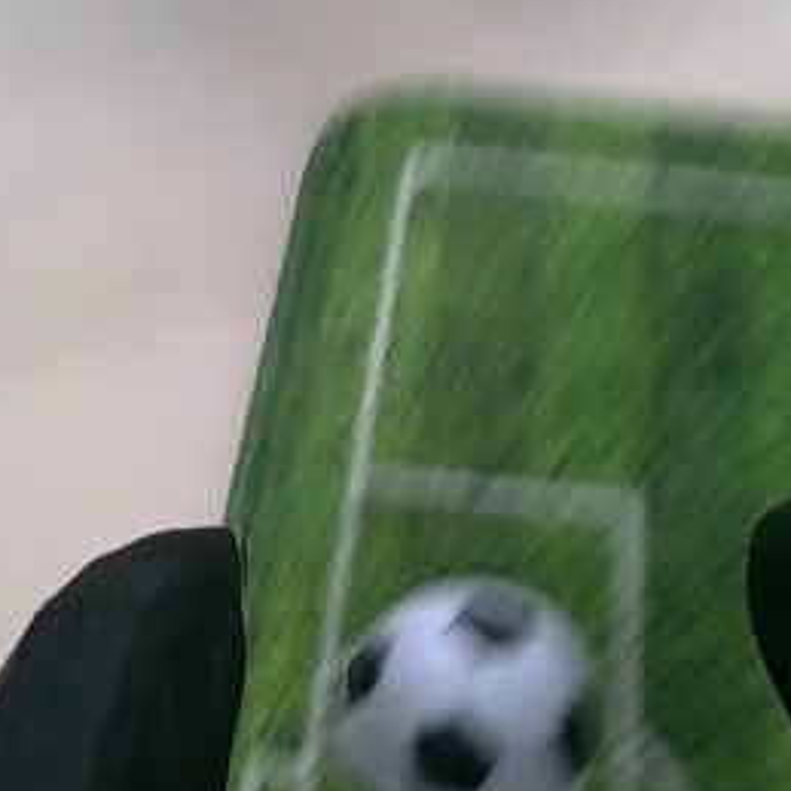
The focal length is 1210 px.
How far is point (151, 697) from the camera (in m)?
0.073
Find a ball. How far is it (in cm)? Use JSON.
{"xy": [462, 725], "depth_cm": 9.7}
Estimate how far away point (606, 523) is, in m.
0.129
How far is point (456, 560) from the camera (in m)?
0.126
